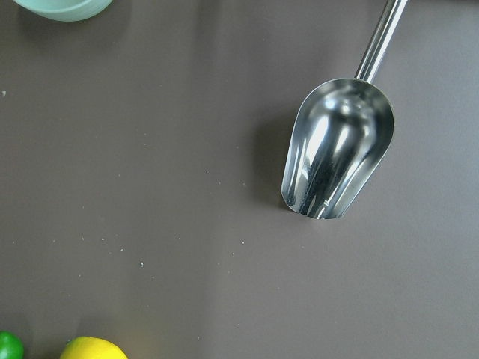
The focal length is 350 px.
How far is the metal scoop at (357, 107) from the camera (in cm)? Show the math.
Actual span: about 8.5 cm
Edge pixels: (308, 95), (393, 117)
Span in the image = sqrt((393 - 308)^2 + (117 - 95)^2) = 88 px
Distance from the camera = focal length * actual span / span in the image = 350 * 8.5 / 88 = 33.8 cm
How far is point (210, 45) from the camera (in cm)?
39.7
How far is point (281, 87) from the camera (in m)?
0.390
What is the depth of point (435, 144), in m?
0.379
